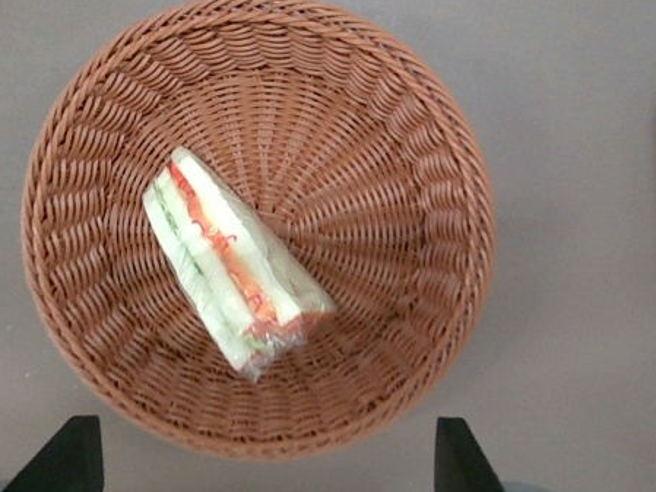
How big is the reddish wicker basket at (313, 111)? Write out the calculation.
Actual size ≈ 28.6 cm
Edges: (91, 60), (424, 392)
Apparent size = √((424 − 91)² + (392 − 60)²) = 470 px
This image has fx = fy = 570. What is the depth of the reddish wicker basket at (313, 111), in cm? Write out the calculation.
Distance from the camera = focal length × actual size / apparent size = 570 × 28.6 / 470 = 34.7 cm
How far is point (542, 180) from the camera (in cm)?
39.7
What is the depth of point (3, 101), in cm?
38.4
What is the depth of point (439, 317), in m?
0.367
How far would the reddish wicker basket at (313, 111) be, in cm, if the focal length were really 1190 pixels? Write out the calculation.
Distance from the camera = focal length × actual size / apparent size = 1190 × 28.6 / 470 = 72.4 cm
